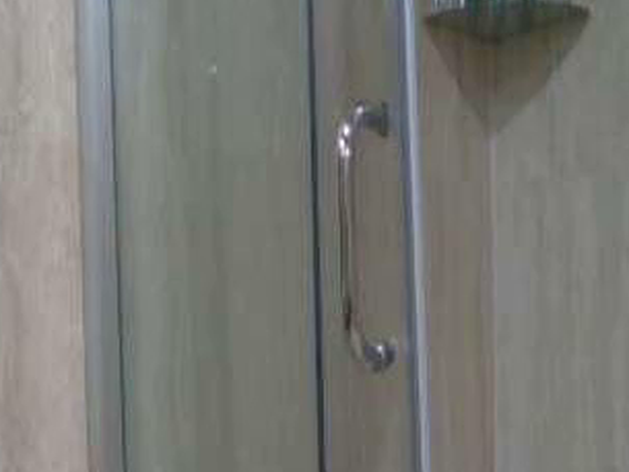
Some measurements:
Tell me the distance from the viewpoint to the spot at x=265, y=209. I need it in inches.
About 23.0 in
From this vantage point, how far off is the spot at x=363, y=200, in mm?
About 510 mm
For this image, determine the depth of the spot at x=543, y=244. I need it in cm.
About 125.2 cm
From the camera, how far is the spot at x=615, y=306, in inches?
About 45.2 in
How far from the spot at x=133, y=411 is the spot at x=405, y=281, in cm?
About 42.2 cm
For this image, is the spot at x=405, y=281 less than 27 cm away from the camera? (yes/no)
No
